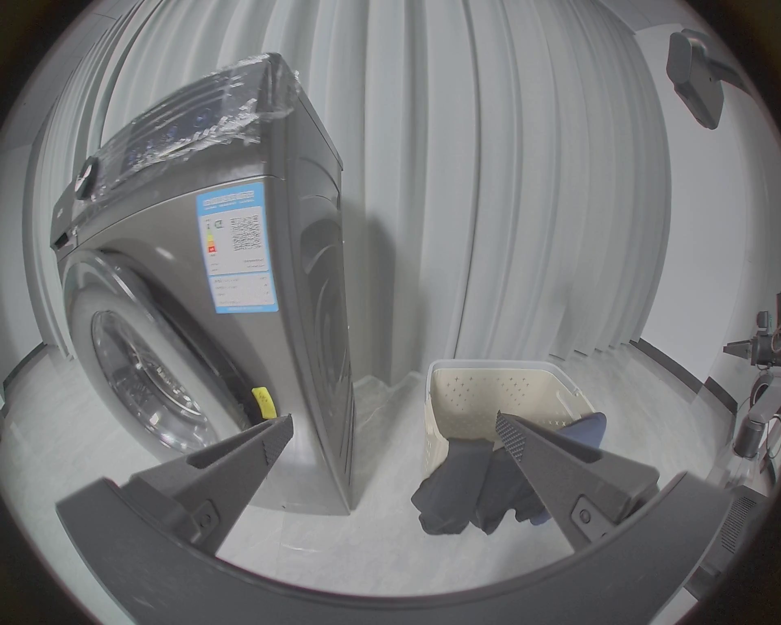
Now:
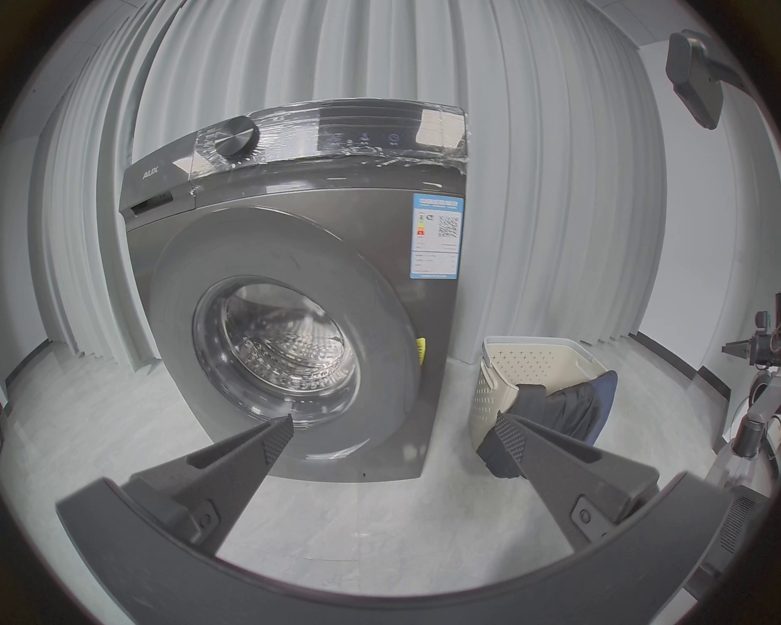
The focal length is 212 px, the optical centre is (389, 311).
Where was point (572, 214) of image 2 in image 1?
[562, 206]
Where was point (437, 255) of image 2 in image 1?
[240, 278]
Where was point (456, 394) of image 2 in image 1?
[416, 416]
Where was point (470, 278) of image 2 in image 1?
[434, 286]
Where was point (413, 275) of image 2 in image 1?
[219, 309]
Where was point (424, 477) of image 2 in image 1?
[357, 514]
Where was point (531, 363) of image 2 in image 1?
[499, 391]
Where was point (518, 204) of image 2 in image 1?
[492, 193]
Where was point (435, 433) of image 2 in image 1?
[380, 464]
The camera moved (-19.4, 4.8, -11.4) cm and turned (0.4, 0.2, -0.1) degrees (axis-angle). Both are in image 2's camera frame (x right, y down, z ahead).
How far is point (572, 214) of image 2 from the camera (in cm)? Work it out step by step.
Match in image 1: (562, 206)
Lens distortion: too large to triangulate
Estimated depth: about 82.7 cm
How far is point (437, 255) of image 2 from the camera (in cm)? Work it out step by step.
Match in image 1: (240, 278)
Lens distortion: too large to triangulate
Estimated depth: about 27.4 cm
